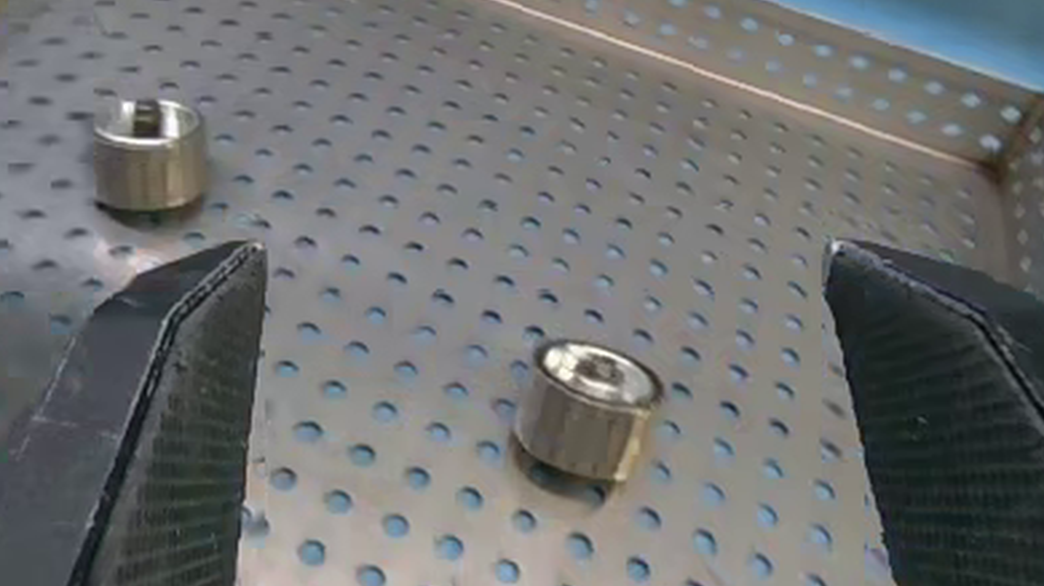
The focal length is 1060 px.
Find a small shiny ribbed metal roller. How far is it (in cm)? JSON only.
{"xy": [587, 402], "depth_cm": 26.3}
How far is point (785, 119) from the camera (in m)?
0.412
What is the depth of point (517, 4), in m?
0.443
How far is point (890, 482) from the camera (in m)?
0.093
